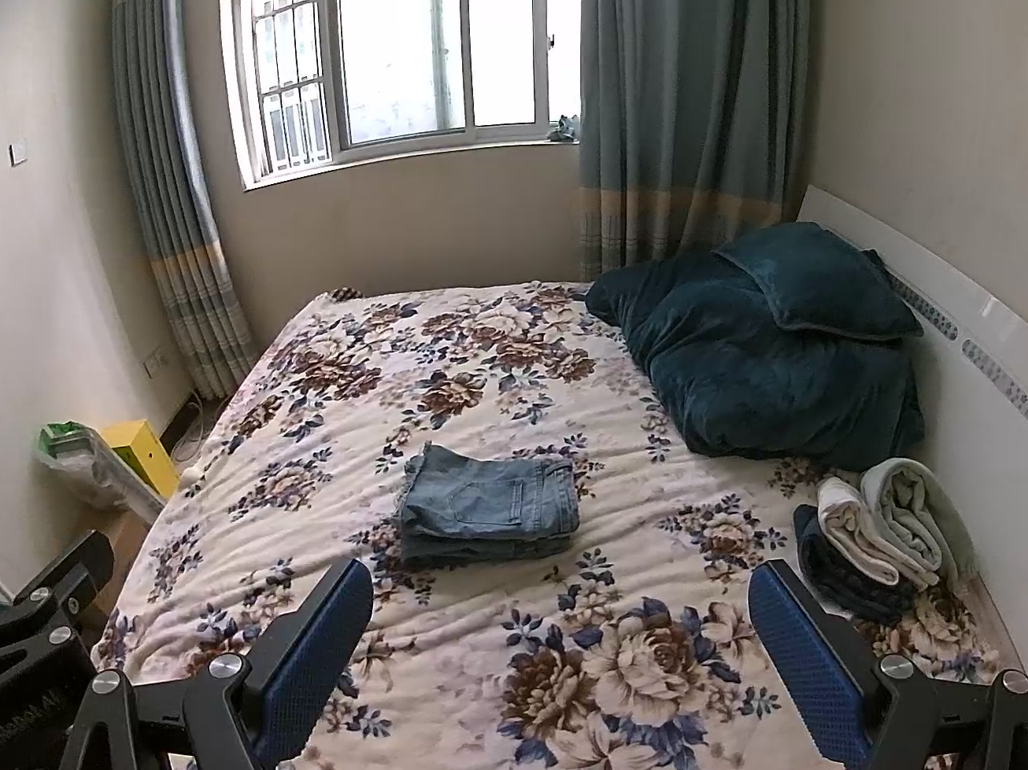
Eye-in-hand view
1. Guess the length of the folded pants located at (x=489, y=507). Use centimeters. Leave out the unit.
31.0
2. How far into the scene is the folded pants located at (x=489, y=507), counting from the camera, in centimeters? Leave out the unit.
84.1
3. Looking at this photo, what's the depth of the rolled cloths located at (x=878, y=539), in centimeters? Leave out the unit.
72.1
